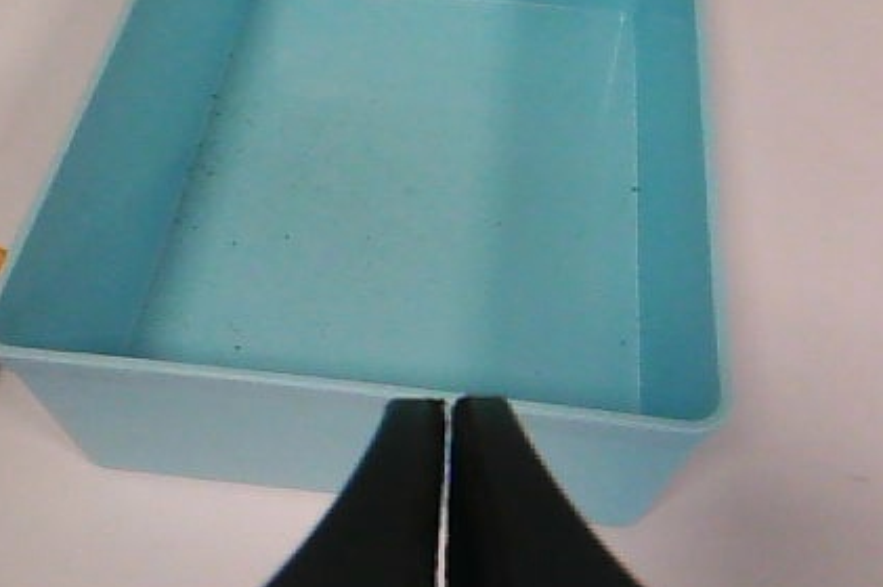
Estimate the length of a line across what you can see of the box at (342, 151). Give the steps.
True size ≈ 23.4 cm
Endpoints: (75, 122), (707, 192)
Size in pixels = √((707 − 75)² + (192 − 122)²) = 636 px
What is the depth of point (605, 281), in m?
0.467
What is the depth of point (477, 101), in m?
0.534
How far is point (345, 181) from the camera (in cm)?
49.5
